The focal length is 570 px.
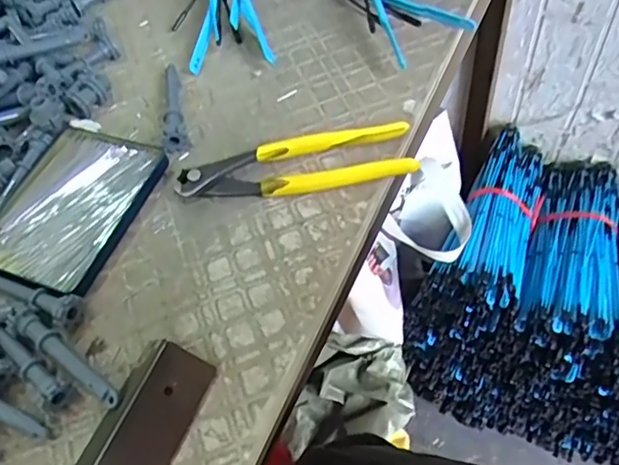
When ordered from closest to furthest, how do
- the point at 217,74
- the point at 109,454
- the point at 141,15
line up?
1. the point at 109,454
2. the point at 217,74
3. the point at 141,15

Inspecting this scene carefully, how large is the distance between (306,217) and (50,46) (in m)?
0.280

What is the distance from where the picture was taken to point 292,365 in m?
0.331

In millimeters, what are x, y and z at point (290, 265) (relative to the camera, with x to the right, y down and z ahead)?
(-12, 21, 368)

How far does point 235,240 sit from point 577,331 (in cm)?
51.6

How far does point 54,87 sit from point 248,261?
0.229 meters

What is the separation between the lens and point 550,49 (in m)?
0.770

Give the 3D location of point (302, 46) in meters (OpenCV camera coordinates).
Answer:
(-0.006, -0.157, 0.485)

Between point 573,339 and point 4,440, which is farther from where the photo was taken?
point 573,339

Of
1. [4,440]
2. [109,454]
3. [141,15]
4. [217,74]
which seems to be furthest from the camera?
[141,15]

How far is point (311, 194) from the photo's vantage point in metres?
0.395

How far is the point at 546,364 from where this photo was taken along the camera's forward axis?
0.789 metres

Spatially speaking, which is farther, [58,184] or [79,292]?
[58,184]

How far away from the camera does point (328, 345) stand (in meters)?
0.924

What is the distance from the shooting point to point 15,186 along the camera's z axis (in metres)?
0.423

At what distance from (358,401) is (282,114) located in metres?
0.600

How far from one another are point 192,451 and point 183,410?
2.2 centimetres

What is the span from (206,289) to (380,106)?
7.50 inches

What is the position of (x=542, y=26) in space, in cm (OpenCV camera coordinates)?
(29.5, -26.1, 73.9)

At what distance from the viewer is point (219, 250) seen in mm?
381

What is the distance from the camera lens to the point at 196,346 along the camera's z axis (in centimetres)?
34.3

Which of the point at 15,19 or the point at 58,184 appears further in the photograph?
the point at 15,19

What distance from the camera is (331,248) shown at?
0.371m
